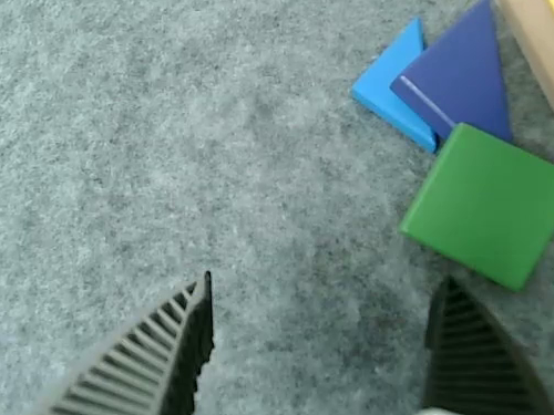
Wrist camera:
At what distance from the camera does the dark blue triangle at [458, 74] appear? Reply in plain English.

140 mm.

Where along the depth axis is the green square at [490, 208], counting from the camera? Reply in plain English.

Roughly 124 mm from the viewpoint.

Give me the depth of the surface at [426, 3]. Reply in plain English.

It's about 163 mm away.

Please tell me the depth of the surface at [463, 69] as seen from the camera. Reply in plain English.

140 mm from the camera.

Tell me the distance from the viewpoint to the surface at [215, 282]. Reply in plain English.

Maybe 151 mm.

